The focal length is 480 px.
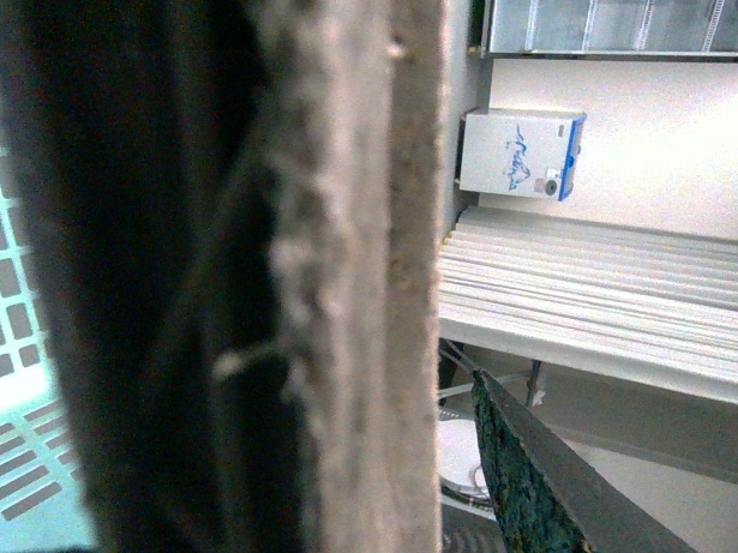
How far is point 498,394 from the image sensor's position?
0.089m

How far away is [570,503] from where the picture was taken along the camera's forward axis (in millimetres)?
65

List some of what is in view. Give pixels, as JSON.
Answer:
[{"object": "white cabinet", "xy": [522, 155]}]

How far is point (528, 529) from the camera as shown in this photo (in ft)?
0.243

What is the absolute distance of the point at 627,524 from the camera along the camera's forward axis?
61 millimetres

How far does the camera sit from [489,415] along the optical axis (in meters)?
0.089

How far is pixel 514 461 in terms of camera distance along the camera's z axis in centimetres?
7.9

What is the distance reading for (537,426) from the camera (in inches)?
3.19

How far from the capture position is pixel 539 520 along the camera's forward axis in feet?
0.231
